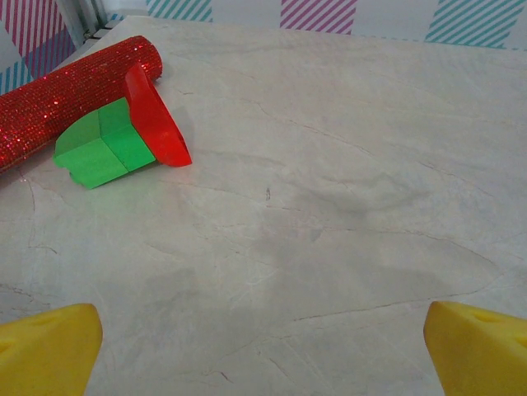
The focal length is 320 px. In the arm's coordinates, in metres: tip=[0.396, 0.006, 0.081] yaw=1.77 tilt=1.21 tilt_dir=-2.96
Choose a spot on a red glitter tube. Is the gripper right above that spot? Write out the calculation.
Red glitter tube: pixel (66, 99)
Where the gripper would land: (255, 381)
Gap right in the image ≈ -0.131 m
Gap up in the image ≈ 0.163 m
Image right, in the arm's axes = (cos(yaw), sin(yaw)) = (cos(1.77), sin(1.77)) = (-0.198, 0.980)
Image up, in the arm's axes = (-sin(yaw), cos(yaw)) = (-0.980, -0.198)
Move = gap right · image right + gap up · image up = -0.131 · (-0.198, 0.980) + 0.163 · (-0.980, -0.198) = (-0.134, -0.161) m
Target = tip + move = (0.396, 0.006) + (-0.134, -0.161) = (0.262, -0.155) m
Distance to move = √((-0.134)² + (-0.161)²) = 0.209 m
Lined up (within 0.02 m)? 0.209 ≥ 0.02, so no
